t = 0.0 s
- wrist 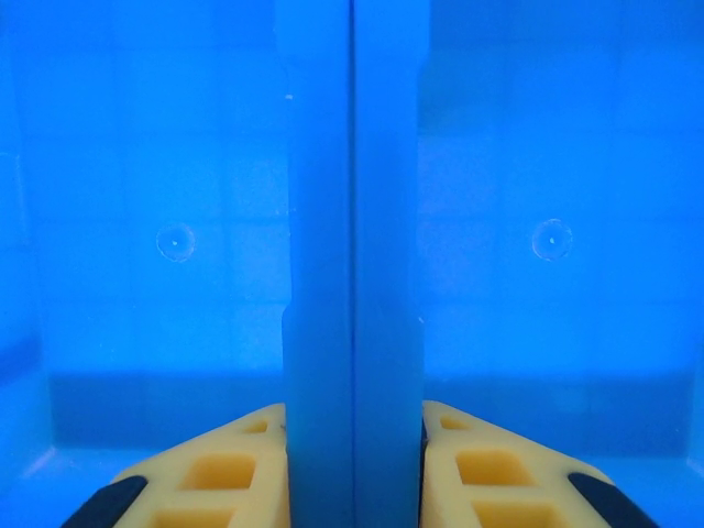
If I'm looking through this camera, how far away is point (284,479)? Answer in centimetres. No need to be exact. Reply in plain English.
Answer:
Depth: 6 cm.
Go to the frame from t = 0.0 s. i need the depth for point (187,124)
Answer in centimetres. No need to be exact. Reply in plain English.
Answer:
16 cm or so.
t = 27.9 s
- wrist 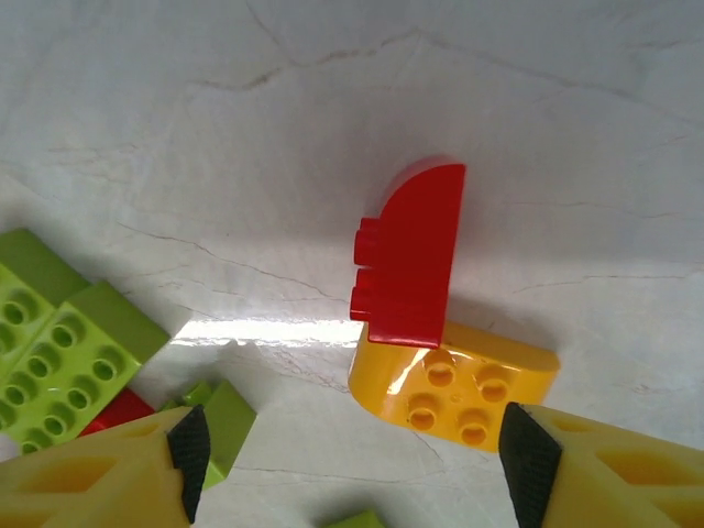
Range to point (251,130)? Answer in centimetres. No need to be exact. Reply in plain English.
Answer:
About 13 cm.
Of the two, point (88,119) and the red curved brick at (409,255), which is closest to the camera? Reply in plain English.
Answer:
Going with the red curved brick at (409,255).
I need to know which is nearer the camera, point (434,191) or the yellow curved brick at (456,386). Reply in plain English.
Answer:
Going with point (434,191).
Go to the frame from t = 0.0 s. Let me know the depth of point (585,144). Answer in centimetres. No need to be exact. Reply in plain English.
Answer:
About 16 cm.
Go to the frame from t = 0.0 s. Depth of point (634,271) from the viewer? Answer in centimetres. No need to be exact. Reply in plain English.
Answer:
16 cm or so.
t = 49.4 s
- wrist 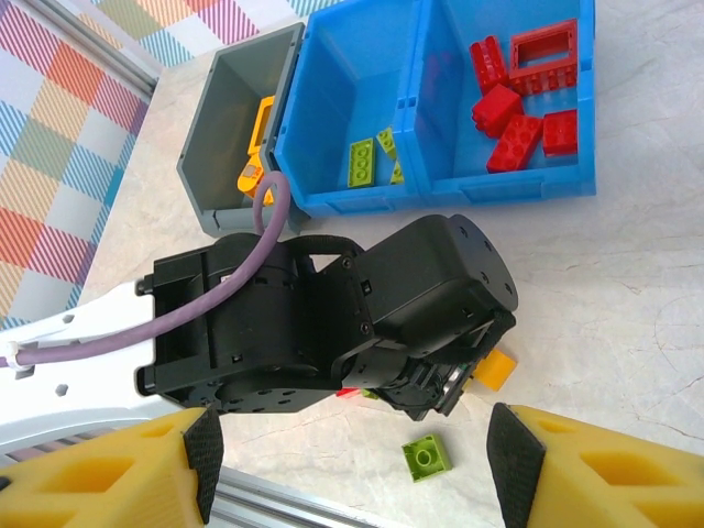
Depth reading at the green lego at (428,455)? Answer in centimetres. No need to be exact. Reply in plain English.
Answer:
Somewhere near 38 cm.
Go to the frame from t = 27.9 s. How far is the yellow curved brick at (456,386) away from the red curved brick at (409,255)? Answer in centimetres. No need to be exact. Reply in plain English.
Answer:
About 5 cm, straight-line.
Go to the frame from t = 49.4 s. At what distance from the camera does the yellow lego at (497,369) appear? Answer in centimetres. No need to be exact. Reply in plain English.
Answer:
Depth: 37 cm.
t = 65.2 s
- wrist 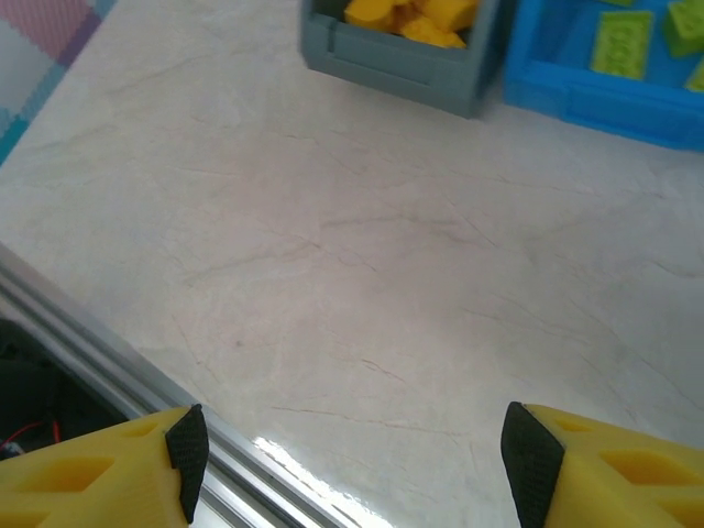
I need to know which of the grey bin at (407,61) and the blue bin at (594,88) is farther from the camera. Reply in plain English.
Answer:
The grey bin sits farther back.
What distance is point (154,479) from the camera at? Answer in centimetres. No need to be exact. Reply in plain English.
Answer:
Point (154,479) sits about 7 cm away.
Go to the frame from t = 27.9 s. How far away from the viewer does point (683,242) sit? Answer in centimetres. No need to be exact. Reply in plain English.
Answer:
13 cm, roughly.
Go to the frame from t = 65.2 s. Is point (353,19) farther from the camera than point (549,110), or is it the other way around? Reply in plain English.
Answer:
Point (353,19) is the farther one.
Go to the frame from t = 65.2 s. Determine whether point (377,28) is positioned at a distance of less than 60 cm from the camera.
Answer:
yes
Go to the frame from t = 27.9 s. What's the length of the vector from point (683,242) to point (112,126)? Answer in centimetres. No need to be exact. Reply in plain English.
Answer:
I'd say 18 cm.
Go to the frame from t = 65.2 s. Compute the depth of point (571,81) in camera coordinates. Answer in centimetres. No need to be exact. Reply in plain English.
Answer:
Roughly 26 cm from the viewpoint.
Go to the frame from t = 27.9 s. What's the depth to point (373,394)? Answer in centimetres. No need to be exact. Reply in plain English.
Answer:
14 cm, roughly.
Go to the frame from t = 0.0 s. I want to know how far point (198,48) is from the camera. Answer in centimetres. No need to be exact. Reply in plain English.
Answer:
Roughly 15 cm from the viewpoint.
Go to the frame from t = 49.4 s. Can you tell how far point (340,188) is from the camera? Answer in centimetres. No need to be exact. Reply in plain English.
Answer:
The depth is 55 cm.
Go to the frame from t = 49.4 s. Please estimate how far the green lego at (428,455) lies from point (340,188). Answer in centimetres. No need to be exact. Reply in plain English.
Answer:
approx 33 cm
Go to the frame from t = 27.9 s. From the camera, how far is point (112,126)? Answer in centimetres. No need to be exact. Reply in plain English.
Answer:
The camera is 13 cm from point (112,126).
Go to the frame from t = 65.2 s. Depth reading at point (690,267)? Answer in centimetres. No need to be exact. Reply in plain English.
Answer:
Close to 26 cm.
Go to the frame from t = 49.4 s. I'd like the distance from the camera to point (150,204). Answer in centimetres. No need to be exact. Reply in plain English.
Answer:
Somewhere near 76 cm.
